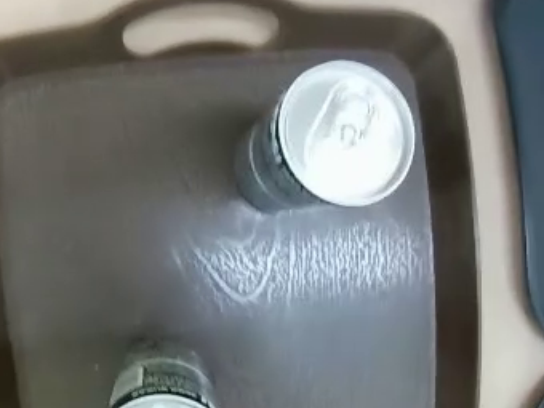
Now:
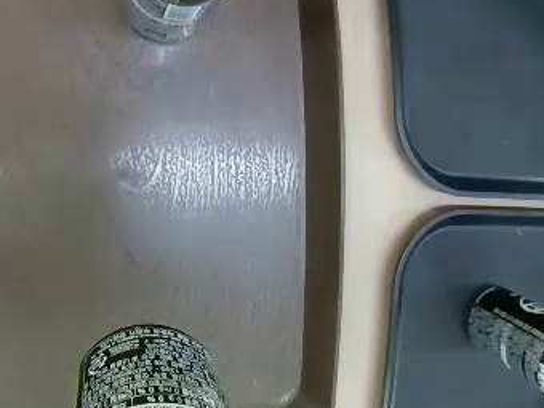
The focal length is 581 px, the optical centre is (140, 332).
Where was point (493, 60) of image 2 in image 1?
out of view
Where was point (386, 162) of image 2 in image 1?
[514, 324]
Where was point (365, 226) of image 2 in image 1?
[492, 396]
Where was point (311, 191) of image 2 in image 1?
[441, 369]
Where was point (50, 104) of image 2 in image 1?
[153, 289]
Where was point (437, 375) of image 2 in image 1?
out of view
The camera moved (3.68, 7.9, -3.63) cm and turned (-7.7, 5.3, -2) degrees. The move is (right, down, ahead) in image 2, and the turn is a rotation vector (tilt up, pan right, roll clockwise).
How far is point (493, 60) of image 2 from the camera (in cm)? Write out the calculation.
In image 1: out of view, so can't triangulate
Depth by eye ≈ 34.8 cm
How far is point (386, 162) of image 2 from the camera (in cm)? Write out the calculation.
In image 1: (514, 324)
Lens distortion: too large to triangulate
Depth by eye ≈ 37.2 cm
